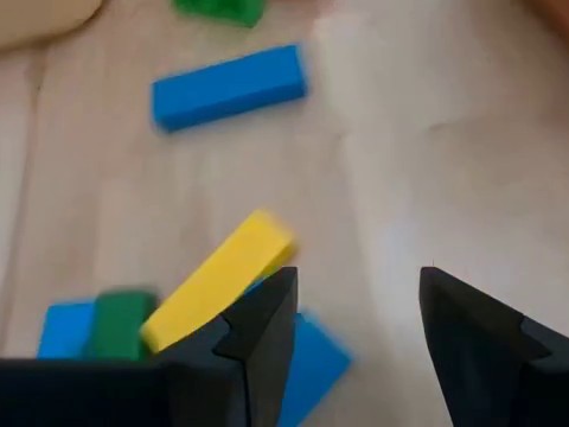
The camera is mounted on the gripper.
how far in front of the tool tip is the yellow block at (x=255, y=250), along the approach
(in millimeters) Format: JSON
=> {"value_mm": 63}
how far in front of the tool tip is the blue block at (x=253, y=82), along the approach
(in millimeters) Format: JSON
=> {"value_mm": 132}
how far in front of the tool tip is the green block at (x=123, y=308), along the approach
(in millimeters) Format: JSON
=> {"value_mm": 53}
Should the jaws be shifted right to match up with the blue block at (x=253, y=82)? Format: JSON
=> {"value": false}
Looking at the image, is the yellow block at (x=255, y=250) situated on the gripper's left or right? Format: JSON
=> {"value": "left"}
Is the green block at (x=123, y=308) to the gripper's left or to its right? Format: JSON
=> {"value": "left"}
